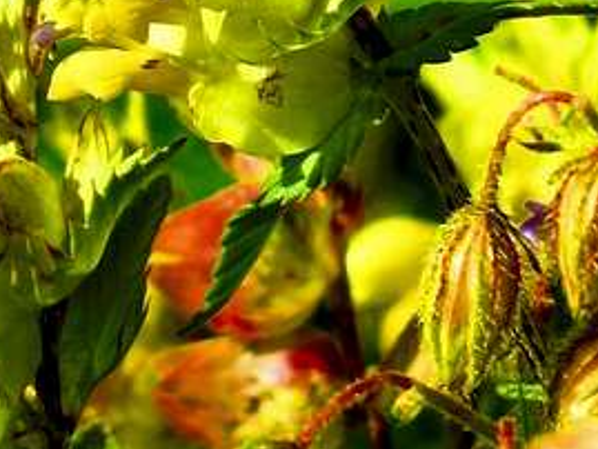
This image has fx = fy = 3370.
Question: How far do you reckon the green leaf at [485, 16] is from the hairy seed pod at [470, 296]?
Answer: Approximately 2.4 cm

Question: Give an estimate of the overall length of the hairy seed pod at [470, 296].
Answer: Approximately 1.4 cm

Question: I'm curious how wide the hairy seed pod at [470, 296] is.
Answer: Approximately 0.7 cm

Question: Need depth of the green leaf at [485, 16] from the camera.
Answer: Approximately 26.9 cm

